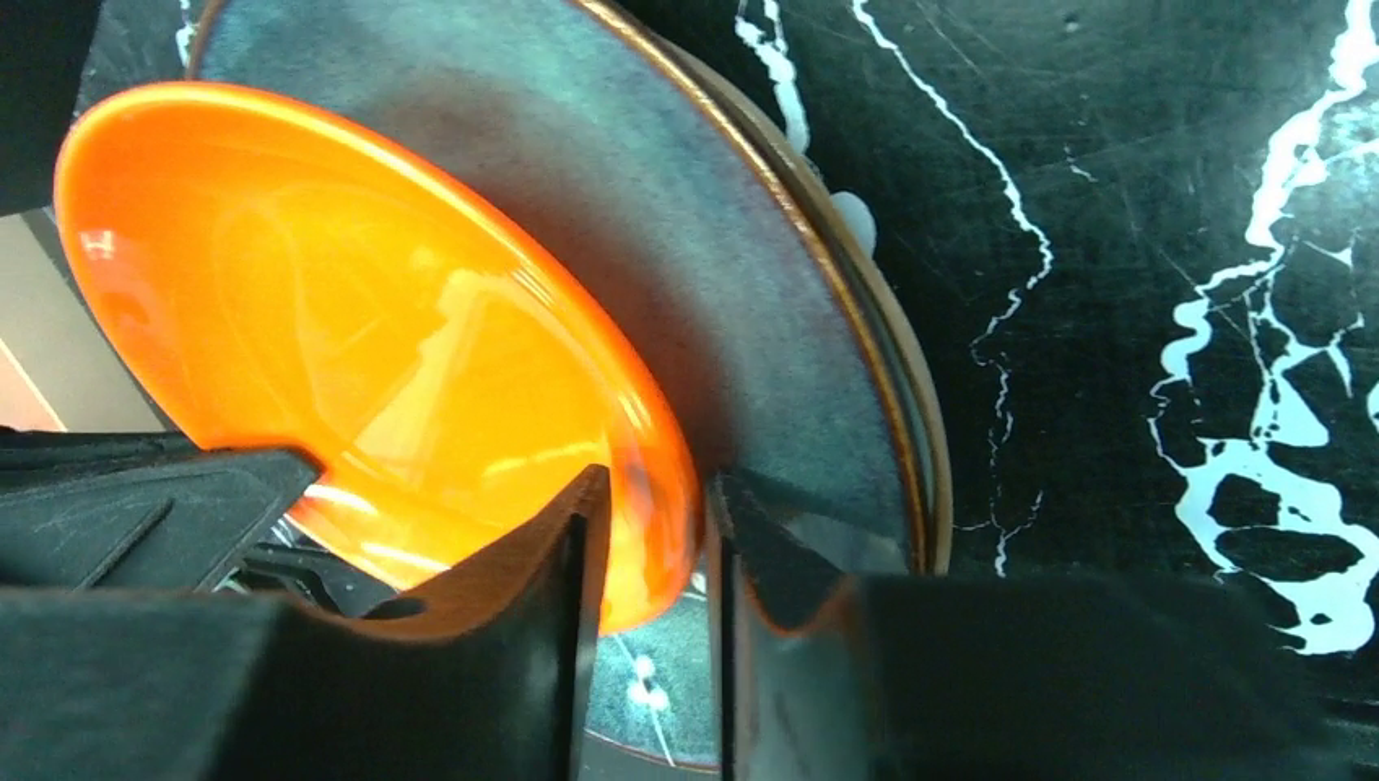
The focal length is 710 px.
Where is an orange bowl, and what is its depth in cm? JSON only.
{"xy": [342, 318], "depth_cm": 17.3}
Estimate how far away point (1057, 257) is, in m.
0.114
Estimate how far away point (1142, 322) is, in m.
0.112
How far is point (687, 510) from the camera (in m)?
0.135
